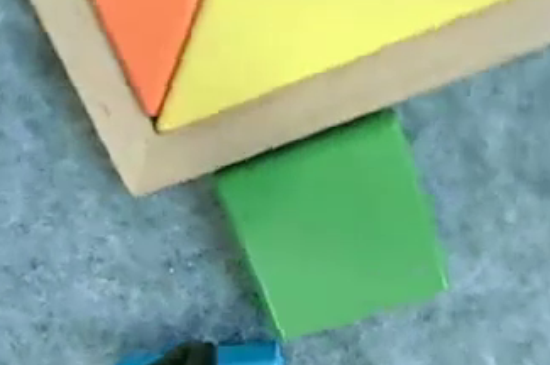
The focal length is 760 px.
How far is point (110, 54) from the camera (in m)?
0.127
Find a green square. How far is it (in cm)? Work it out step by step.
Pixel: (330, 212)
Opposite edges: (251, 262), (425, 197)
Size in pixels = √((425 − 251)² + (262 − 197)²) = 186 px
Real size ≈ 3.4 cm
Distance from the camera = focal length × real size / size in pixels = 760 × 3.4 / 186 = 13.9 cm
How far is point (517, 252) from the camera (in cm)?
15.0
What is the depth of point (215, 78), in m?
0.127
